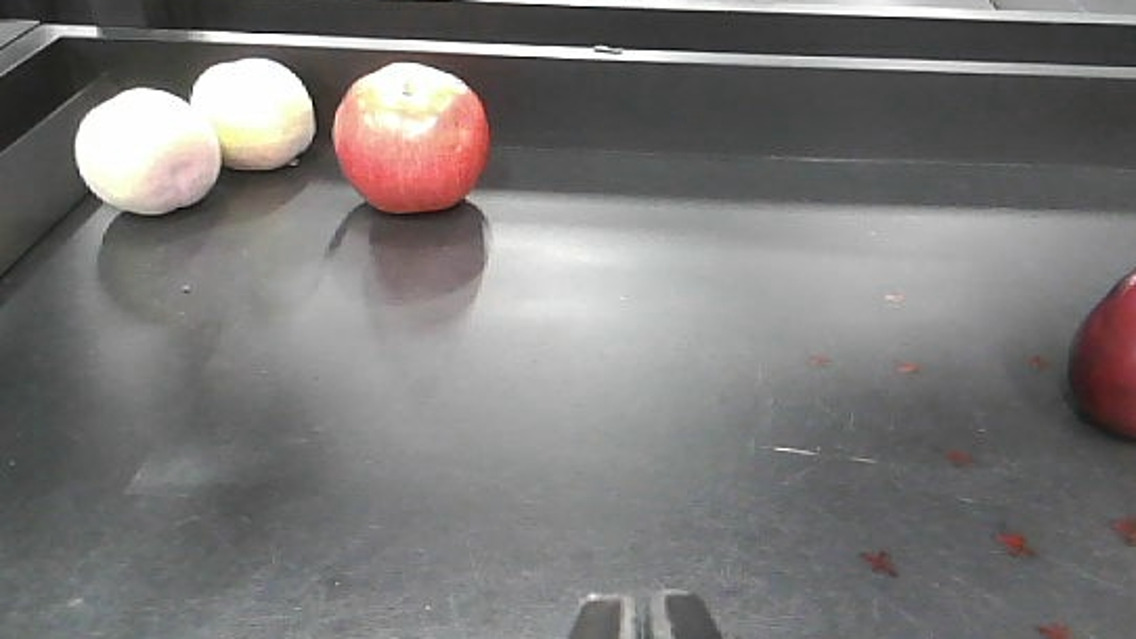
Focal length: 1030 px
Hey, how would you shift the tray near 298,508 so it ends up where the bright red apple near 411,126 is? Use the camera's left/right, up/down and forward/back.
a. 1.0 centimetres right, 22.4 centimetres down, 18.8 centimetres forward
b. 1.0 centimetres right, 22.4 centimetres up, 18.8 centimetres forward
b
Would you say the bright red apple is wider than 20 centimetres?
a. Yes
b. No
b
